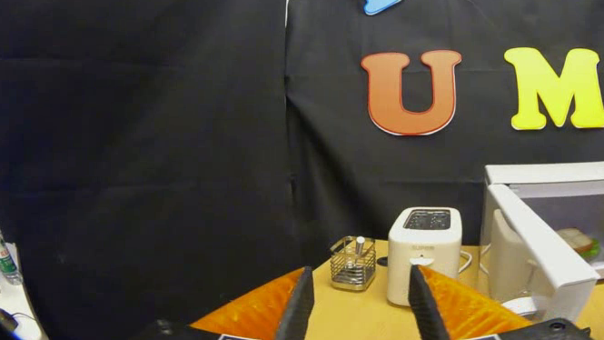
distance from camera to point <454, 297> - 10.2 centimetres
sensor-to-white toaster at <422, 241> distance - 40.6 centimetres
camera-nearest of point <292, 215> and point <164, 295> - Point <164, 295>
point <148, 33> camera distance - 60.2 centimetres
